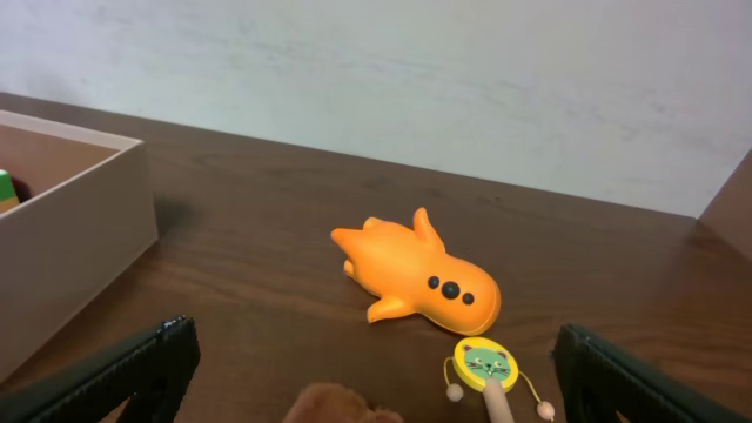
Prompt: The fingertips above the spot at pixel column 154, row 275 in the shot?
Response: No.

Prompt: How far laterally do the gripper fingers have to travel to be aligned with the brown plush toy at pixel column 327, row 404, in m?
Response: 0.023 m to the left.

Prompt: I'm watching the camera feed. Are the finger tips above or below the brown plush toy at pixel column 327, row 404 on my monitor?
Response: The finger tips appear above the brown plush toy at pixel column 327, row 404 in the camera image.

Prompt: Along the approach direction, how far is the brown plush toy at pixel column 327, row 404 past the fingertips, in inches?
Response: Roughly 2.3 in ahead of the tips.

